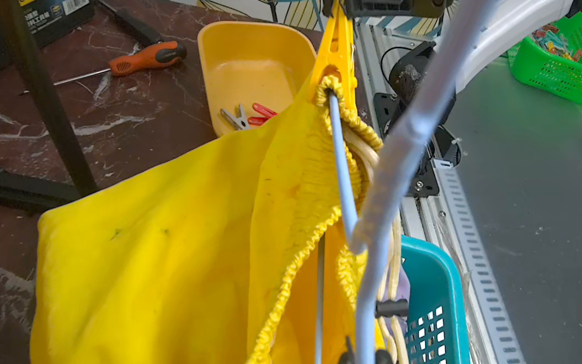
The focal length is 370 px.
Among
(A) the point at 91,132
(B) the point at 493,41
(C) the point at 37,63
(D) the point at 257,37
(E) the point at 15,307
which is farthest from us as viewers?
(D) the point at 257,37

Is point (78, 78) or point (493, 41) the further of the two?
point (78, 78)

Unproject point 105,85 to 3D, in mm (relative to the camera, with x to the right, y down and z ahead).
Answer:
(-240, -124, 548)

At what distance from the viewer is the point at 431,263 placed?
33.9 cm

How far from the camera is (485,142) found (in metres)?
0.598

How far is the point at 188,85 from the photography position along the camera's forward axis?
0.573 meters

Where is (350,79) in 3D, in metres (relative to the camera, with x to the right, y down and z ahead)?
(0.030, -0.046, 0.174)

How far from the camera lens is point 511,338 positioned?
40.7 cm

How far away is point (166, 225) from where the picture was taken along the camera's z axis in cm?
25.6

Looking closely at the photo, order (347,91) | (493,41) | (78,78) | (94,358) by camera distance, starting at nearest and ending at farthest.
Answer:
1. (347,91)
2. (94,358)
3. (493,41)
4. (78,78)

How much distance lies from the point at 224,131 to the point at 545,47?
791 mm

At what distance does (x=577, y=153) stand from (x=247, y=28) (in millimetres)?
637

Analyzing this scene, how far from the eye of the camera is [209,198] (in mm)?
269

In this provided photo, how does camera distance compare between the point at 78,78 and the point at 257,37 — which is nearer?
the point at 78,78

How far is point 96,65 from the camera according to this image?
56.8cm

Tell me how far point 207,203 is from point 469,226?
384 millimetres

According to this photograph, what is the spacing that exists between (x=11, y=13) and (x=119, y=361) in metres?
0.207

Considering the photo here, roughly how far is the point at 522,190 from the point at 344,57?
517 millimetres

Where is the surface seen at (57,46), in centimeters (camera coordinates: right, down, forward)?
(-31.4, -18.0, 57.8)

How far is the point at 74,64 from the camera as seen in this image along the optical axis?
563 millimetres

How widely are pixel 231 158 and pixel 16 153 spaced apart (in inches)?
12.42

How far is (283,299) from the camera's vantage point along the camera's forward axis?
0.135 m

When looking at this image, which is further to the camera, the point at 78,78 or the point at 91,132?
the point at 78,78
